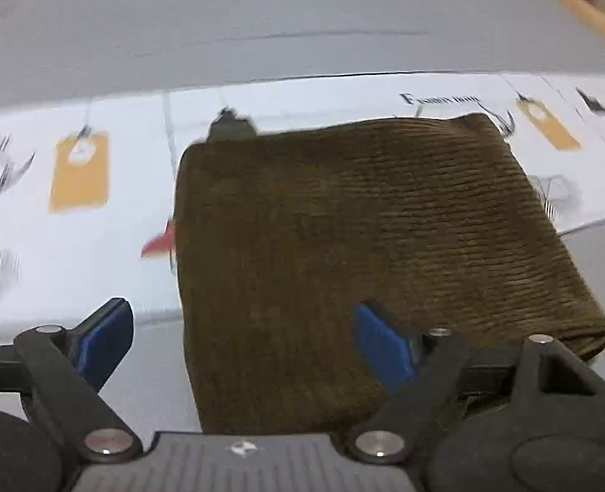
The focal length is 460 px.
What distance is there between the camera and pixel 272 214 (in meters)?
0.321

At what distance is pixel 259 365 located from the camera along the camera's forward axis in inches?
10.07

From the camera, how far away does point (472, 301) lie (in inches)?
12.32

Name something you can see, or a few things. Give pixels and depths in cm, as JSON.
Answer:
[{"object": "folded olive pants", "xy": [360, 253], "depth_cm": 32.0}]

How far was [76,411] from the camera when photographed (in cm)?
6.6

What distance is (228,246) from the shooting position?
29.7 centimetres

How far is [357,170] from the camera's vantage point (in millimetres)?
366

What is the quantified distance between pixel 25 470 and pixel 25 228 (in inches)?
14.96

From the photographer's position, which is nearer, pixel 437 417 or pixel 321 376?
pixel 437 417

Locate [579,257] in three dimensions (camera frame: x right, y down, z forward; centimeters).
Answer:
(29.0, 2.0, 41.7)

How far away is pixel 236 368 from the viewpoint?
252mm

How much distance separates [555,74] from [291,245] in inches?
25.93

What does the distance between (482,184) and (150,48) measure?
1.590ft

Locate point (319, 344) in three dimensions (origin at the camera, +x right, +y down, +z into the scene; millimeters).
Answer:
(11, 59, 271)

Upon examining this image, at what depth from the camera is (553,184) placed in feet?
1.594

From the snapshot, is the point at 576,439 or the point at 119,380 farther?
the point at 119,380

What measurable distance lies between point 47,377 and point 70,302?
285 millimetres

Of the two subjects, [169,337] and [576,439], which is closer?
[576,439]
